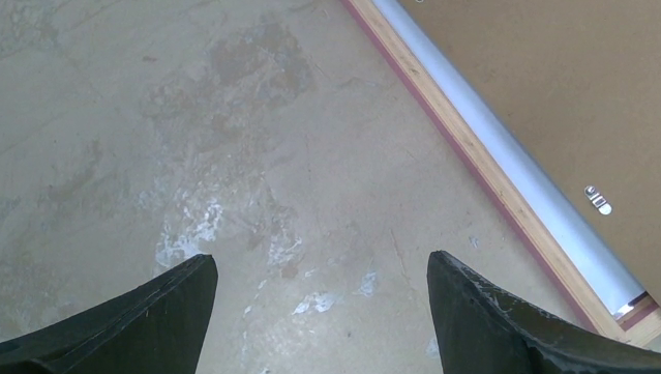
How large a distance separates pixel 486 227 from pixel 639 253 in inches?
4.09

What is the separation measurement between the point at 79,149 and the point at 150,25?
124mm

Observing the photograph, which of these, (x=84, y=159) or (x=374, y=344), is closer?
(x=374, y=344)

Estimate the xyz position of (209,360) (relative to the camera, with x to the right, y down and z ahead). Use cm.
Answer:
(-9.4, 13.4, 34.6)

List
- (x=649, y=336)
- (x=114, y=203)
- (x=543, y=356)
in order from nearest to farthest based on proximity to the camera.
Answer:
(x=543, y=356) < (x=649, y=336) < (x=114, y=203)

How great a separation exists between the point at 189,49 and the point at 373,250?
0.232 m

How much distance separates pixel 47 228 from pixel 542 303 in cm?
40.1

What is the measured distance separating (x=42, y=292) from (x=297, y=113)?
0.254 metres

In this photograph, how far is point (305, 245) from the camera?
0.352m

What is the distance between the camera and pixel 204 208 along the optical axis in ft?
1.195

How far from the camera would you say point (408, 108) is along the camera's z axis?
360 millimetres

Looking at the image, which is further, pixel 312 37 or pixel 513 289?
pixel 312 37

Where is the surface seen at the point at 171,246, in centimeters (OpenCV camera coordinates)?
(-12.8, 4.8, 36.2)

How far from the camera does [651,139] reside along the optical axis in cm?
29.8

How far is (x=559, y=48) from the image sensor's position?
0.314m

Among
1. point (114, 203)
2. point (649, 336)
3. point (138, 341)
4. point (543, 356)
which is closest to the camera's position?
point (543, 356)

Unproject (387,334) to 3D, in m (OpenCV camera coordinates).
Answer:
(0.043, 0.112, 0.336)

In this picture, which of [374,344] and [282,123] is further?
[282,123]

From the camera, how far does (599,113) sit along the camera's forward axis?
0.306 metres

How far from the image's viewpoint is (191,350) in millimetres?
125

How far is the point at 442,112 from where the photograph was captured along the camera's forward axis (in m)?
0.347

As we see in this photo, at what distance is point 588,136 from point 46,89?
443 millimetres

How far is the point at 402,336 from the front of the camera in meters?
0.335
